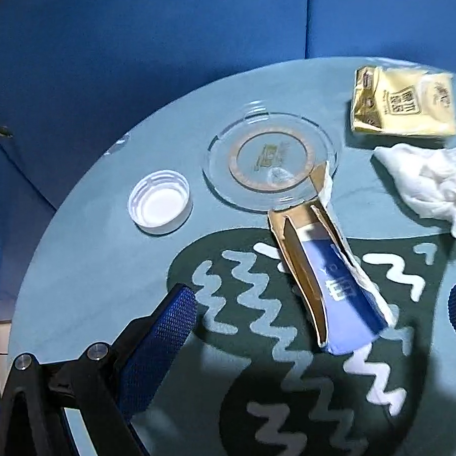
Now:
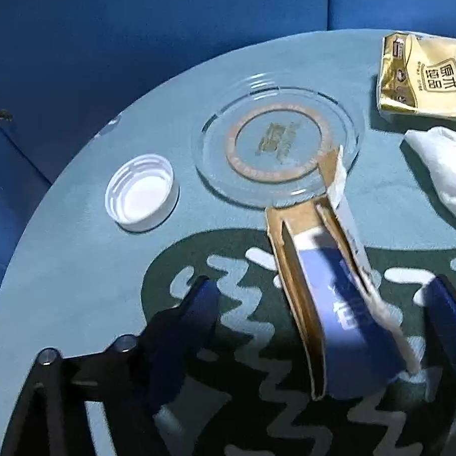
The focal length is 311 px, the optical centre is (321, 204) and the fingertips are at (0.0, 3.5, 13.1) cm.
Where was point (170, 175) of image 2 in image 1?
[184, 187]
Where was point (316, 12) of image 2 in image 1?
[296, 42]
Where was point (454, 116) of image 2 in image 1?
[413, 134]
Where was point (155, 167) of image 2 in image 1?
[170, 180]
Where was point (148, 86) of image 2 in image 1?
[150, 109]
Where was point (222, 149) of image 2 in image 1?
[226, 165]
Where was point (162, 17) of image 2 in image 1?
[162, 46]
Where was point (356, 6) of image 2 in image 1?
[331, 36]
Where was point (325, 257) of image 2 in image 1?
[317, 247]
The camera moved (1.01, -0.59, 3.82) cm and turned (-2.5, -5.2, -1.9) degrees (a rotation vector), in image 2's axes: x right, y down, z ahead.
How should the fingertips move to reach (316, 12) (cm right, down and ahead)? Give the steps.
Same point in image 1: (296, 42)
Lens distortion: too large to triangulate
Depth: about 22.4 cm
Right of the camera: about -0.4 cm
Down from the camera: about -16.0 cm
From the fingertips = (right, down, depth) - fingertips = (-0.4, -16.0, 22.4) - (0.0, 3.5, 13.1) = (-0.4, -19.5, 9.3) cm
If I closed now, would that point be between the fingertips? no
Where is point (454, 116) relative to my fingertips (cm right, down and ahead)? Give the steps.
Same point in image 1: (413, 134)
Lens distortion: too large to triangulate
Depth: about 14.6 cm
Right of the camera: about 6.9 cm
Down from the camera: about -4.6 cm
From the fingertips = (right, down, depth) - fingertips = (6.9, -4.6, 14.6) - (0.0, 3.5, 13.1) = (6.9, -8.1, 1.5) cm
If I closed now, would that point be between the fingertips? no
